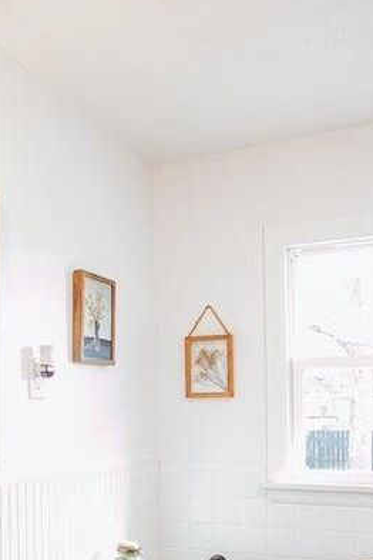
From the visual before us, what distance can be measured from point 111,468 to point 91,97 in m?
1.33

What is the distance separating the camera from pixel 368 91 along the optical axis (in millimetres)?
2503

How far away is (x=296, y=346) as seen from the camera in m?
2.76

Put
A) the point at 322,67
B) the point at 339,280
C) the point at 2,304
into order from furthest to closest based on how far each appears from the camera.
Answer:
the point at 339,280
the point at 322,67
the point at 2,304

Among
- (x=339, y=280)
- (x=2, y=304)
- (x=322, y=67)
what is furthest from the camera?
(x=339, y=280)

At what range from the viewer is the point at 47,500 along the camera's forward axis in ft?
6.52

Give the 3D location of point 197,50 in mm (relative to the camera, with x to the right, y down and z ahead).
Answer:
(23, -676, 2180)

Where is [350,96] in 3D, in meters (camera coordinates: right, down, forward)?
(0.57, -0.62, 2.53)

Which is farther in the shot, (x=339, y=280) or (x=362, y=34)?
(x=339, y=280)

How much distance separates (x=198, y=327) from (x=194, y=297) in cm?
13

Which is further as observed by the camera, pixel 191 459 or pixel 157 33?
pixel 191 459

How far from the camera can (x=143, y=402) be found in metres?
2.74

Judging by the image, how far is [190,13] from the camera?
78.2 inches

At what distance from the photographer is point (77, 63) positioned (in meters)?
2.20

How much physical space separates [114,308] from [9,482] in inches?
35.1

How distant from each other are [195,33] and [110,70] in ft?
1.06

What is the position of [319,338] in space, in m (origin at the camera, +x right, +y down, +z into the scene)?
(0.54, 0.25, 2.73)

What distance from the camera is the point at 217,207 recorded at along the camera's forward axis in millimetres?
2928

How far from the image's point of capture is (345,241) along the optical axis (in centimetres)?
272

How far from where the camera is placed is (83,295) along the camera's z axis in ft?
7.55

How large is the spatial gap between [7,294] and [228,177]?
1.30 m

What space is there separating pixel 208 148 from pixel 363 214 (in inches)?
27.5

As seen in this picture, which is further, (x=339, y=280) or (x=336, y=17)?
(x=339, y=280)
